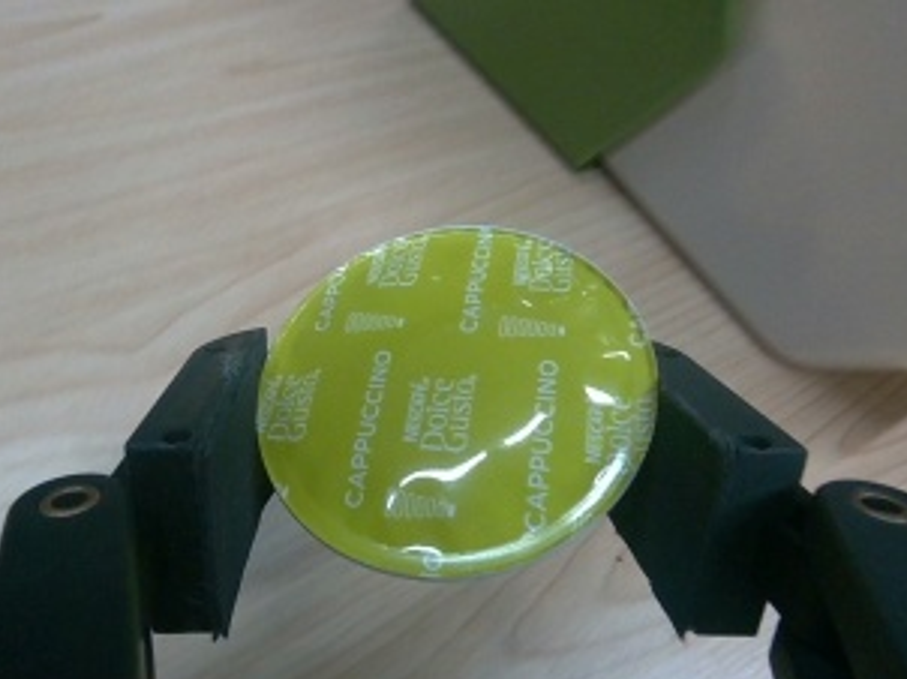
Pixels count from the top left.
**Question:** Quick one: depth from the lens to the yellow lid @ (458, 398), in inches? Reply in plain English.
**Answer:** The yellow lid @ (458, 398) lies at roughly 3.3 inches from the camera.

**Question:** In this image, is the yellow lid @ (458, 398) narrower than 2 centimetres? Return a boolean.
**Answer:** false

